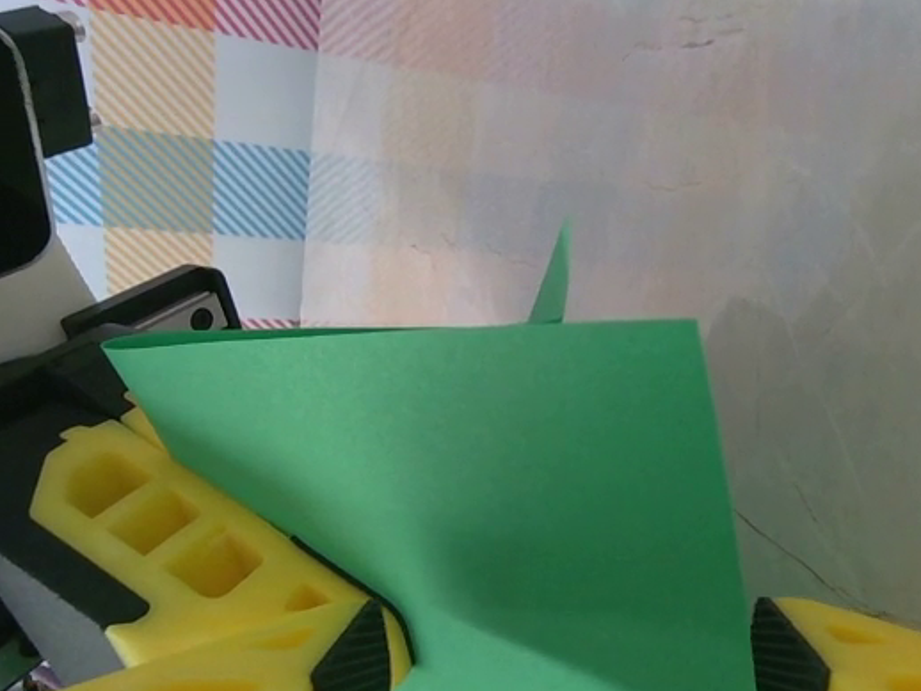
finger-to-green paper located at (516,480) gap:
27 mm
